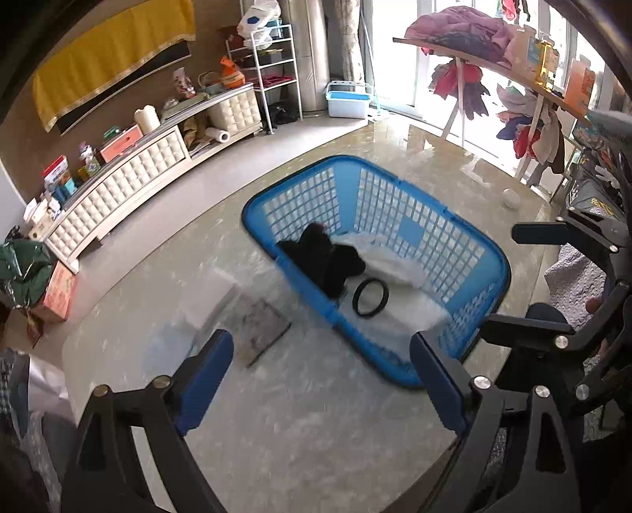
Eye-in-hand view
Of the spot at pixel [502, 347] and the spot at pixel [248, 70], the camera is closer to the spot at pixel [502, 347].
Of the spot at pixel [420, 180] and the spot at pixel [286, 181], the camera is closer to the spot at pixel [286, 181].
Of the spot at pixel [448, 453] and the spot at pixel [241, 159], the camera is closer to the spot at pixel [448, 453].
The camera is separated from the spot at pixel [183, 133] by 50 inches.
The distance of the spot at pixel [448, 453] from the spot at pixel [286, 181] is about 15 inches.
